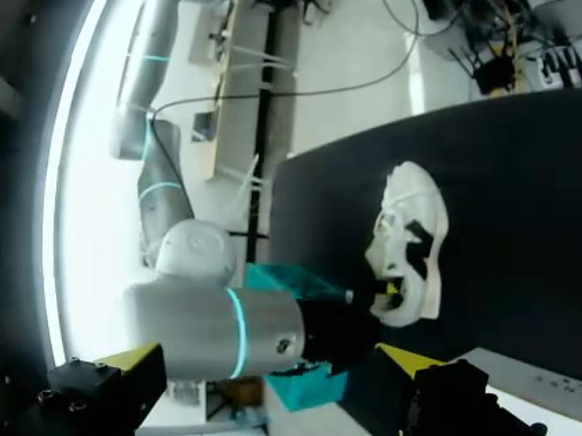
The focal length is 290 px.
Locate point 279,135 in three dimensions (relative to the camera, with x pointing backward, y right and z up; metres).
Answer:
(-3.200, -0.116, 0.937)

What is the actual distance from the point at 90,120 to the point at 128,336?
349.7cm

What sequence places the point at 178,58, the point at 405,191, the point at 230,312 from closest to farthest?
the point at 230,312, the point at 405,191, the point at 178,58

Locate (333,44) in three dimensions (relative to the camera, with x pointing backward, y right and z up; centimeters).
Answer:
(-227.2, 40.4, 156.9)

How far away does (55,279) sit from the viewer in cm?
254.1

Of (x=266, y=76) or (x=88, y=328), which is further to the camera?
(x=266, y=76)

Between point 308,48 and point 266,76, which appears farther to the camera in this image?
point 266,76

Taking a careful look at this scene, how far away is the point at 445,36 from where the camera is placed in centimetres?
88.3

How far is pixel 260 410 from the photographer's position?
291.8cm

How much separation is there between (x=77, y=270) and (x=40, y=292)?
594 mm

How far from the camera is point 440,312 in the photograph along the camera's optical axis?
440mm

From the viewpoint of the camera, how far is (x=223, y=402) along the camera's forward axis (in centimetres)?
316.0

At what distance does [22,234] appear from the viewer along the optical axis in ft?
6.96

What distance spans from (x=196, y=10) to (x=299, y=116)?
225.4 centimetres

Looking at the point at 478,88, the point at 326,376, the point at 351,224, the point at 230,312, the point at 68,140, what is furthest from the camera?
the point at 68,140

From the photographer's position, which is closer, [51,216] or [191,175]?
[51,216]

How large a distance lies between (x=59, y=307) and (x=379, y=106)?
3.89 meters

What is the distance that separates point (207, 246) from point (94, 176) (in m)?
3.21

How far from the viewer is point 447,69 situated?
3.763 ft

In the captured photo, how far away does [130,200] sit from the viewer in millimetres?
2889

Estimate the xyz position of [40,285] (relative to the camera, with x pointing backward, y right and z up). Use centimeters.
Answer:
(-210.4, -256.7, -64.1)

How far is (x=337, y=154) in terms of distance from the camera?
30.66 inches

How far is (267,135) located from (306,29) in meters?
1.43
